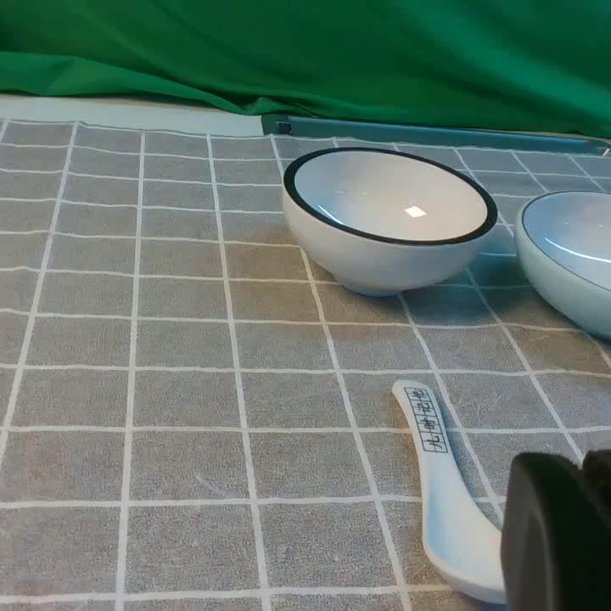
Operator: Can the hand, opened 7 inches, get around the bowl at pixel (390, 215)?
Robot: Yes
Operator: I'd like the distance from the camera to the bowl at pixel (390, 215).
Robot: 17.6 inches from the camera.
